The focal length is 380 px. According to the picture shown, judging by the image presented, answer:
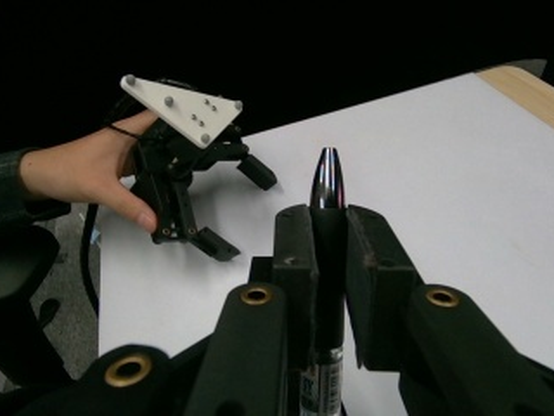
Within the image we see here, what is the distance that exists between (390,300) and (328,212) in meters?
0.032

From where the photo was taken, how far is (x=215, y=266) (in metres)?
0.343

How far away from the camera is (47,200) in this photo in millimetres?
343

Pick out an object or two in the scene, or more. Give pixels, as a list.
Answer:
- pen [326,186]

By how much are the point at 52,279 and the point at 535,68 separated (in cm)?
189.3

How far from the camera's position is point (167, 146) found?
12.16 inches

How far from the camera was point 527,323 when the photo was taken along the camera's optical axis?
27.1 cm

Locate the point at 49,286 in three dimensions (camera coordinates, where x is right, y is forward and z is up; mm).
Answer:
(-699, 1173, -242)

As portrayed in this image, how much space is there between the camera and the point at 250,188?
406 millimetres

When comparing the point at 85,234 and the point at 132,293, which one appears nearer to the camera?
the point at 132,293

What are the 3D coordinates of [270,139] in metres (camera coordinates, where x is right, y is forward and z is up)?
(-0.007, 0.459, 0.083)

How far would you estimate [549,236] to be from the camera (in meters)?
0.317

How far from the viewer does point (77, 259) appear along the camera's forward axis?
4.053 ft

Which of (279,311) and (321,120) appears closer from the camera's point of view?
(279,311)

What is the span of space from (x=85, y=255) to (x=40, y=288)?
87.1 cm

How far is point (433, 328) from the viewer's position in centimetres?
6.0

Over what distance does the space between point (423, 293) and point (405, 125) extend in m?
0.414

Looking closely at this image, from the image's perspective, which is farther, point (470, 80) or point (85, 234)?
point (470, 80)
